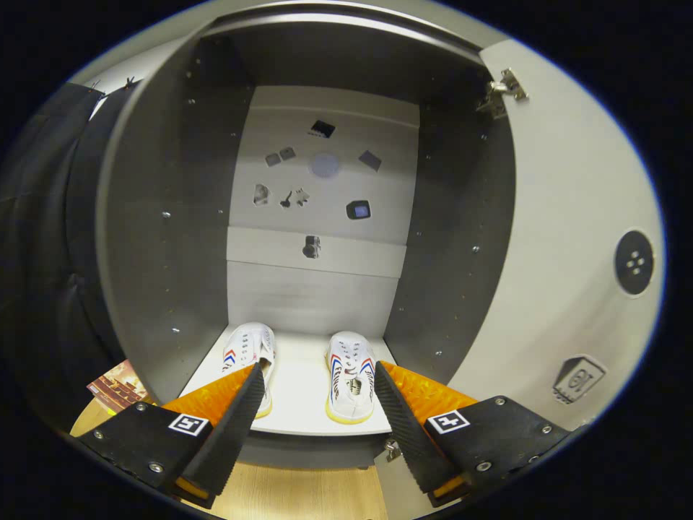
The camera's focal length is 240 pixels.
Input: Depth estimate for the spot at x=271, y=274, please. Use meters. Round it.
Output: Somewhere near 0.44 meters.
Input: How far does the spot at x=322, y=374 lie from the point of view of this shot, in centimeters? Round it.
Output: Somewhere near 34 centimeters.
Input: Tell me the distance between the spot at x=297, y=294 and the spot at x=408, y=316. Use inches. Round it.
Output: approx 9 inches
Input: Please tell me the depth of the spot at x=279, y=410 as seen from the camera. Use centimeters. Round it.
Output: It's roughly 24 centimeters from the lens.
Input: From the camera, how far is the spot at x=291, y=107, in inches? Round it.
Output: Estimated at 15 inches.
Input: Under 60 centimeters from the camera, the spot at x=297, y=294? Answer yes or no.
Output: Yes.
